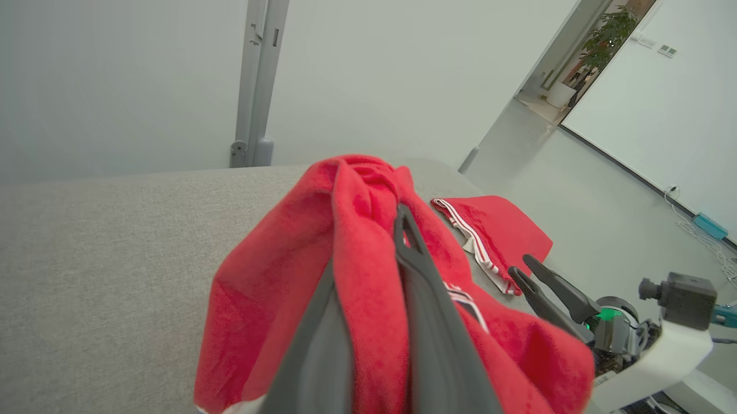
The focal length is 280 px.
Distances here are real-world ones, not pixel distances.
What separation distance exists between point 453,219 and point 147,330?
16.88 inches

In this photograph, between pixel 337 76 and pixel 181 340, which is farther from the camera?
pixel 337 76

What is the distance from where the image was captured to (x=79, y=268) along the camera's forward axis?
0.236 meters

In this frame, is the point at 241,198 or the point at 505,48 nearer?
the point at 241,198

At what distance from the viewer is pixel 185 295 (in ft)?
0.827

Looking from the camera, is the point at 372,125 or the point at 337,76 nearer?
the point at 337,76

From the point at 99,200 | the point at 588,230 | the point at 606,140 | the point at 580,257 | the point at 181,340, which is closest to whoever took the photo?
the point at 181,340

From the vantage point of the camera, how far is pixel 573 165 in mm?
2915

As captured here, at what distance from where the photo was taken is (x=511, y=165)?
2311 millimetres

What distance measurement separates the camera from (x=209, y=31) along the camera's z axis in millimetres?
500

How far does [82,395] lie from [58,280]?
0.104 meters

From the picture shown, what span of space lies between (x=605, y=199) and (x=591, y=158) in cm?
109.9

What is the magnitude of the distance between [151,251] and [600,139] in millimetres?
4447

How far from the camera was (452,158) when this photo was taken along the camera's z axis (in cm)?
124.3

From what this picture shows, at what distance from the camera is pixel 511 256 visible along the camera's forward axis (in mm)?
451

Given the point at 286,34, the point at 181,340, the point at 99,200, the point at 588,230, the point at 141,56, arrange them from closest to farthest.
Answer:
the point at 181,340
the point at 99,200
the point at 141,56
the point at 286,34
the point at 588,230

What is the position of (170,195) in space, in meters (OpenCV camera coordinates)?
(-0.243, -0.002, 0.338)

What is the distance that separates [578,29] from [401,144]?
4.365 m

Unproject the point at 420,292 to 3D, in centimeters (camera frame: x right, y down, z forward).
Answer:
(1.3, 2.4, 6.9)

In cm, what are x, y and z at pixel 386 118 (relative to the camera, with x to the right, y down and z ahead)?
(5.9, -25.0, 89.2)

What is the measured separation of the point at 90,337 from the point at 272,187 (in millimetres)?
253

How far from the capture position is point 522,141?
2936mm

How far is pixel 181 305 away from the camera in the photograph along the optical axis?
9.63 inches
